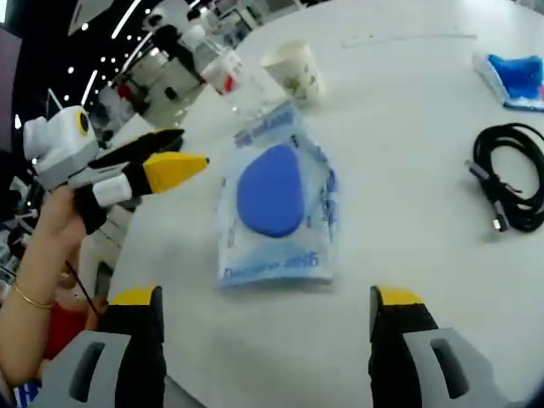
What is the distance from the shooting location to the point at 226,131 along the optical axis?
349mm

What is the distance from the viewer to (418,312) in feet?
0.220

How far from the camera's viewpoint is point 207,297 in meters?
0.206

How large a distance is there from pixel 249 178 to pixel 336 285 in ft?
0.480

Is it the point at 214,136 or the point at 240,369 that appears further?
the point at 214,136

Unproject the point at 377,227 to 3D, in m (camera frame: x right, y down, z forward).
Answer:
(0.083, 0.019, 0.153)

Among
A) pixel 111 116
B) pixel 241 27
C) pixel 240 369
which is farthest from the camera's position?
pixel 111 116

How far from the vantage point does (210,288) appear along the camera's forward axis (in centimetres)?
21.0

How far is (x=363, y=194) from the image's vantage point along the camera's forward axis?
0.173 metres

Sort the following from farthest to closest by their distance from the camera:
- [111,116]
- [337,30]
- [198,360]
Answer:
[111,116]
[337,30]
[198,360]

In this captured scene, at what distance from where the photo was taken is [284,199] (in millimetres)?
203

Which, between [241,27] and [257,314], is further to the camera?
[241,27]

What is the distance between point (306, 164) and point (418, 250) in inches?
5.39

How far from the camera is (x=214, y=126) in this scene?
388 mm

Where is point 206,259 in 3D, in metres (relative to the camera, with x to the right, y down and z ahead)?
(-0.075, 0.064, 0.233)

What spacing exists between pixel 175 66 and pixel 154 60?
26.80 inches

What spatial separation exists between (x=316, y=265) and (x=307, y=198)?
0.066 m

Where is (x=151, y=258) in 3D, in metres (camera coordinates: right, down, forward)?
(-0.190, 0.088, 0.296)

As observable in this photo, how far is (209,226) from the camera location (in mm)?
256

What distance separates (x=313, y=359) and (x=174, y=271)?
0.205 metres

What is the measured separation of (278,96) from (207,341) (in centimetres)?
35.6

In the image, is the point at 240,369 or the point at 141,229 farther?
the point at 141,229

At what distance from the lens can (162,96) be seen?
157.72 inches
